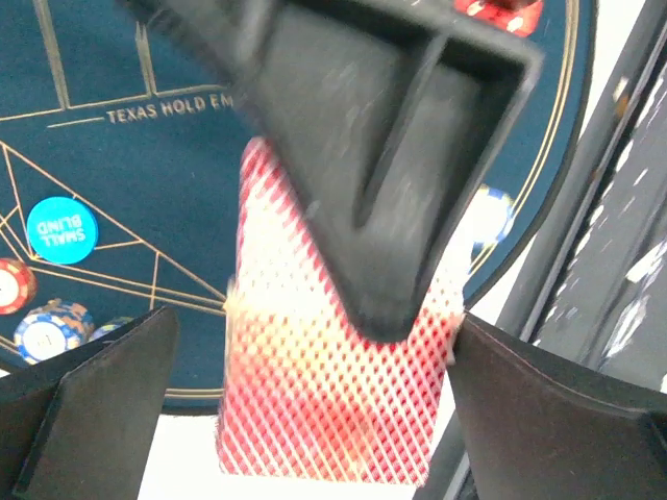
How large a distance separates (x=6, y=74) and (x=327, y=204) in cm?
32.2

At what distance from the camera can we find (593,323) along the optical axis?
0.370 metres

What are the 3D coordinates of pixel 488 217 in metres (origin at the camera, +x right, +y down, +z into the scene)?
(0.109, -0.023, 0.321)

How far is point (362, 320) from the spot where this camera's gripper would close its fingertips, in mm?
35

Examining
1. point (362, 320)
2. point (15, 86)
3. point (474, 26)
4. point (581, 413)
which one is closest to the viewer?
point (581, 413)

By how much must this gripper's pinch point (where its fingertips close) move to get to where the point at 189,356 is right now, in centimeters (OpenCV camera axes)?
(-10.6, 6.4, 19.7)

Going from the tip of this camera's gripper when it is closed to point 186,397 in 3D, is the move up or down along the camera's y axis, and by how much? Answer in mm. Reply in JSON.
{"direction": "down", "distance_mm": 98}

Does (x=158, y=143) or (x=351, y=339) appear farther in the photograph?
(x=158, y=143)

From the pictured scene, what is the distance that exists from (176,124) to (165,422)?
0.236 meters

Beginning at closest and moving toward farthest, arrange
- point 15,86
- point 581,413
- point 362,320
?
point 581,413, point 362,320, point 15,86

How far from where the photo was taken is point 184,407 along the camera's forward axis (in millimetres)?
353

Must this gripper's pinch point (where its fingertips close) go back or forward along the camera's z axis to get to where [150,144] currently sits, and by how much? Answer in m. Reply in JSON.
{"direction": "forward", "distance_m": 0.171}

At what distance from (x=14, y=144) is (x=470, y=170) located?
33.9 centimetres

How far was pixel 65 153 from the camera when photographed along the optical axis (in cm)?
31.7

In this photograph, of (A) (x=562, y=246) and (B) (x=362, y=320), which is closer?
(B) (x=362, y=320)

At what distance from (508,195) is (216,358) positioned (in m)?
0.257

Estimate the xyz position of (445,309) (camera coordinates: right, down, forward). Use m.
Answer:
(0.032, 0.017, 0.128)

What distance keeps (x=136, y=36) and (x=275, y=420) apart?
0.974 feet

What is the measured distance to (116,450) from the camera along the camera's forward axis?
98 millimetres

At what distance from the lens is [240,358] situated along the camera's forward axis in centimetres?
11.9

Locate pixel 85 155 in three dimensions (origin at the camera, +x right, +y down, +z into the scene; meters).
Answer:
(-0.180, -0.068, 0.318)

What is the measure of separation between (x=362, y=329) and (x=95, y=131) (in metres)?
0.287

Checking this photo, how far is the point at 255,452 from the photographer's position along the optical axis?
124mm

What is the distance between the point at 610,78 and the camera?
1.123ft

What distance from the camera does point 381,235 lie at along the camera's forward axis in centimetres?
11.5

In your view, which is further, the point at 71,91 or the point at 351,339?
the point at 71,91

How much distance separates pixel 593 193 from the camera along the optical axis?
35.5 centimetres
